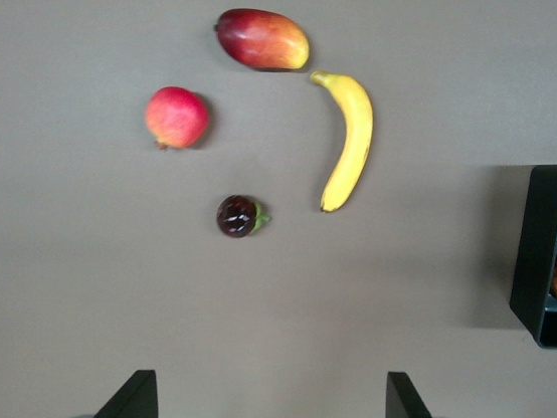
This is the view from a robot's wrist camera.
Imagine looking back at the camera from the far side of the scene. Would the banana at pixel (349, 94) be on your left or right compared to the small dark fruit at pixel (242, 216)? Left.
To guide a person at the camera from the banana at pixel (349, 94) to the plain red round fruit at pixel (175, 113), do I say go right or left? Left.
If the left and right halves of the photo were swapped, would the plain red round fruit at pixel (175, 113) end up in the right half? Yes.
